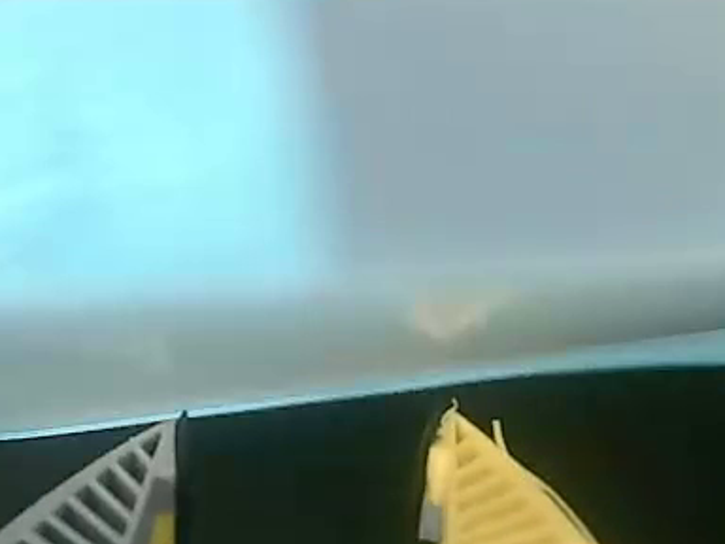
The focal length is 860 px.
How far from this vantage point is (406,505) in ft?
0.657

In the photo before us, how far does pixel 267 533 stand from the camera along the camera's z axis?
0.198 metres

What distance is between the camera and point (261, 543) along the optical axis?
0.645 feet

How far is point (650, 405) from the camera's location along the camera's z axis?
0.212 m

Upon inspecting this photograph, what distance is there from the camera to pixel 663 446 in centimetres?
20.8

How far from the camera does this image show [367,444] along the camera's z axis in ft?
0.676

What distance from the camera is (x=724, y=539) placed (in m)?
0.199
